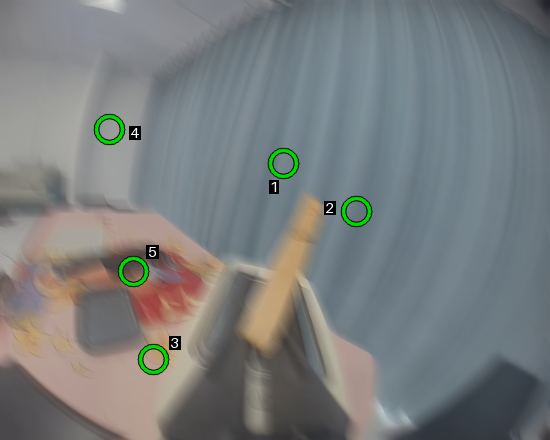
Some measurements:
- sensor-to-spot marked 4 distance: 90.6 in
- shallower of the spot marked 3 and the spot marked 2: The spot marked 3
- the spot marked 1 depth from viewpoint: 39.2 in
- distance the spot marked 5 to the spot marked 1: 34.8 in
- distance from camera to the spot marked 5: 13.5 in
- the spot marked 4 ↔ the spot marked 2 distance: 164.6 in
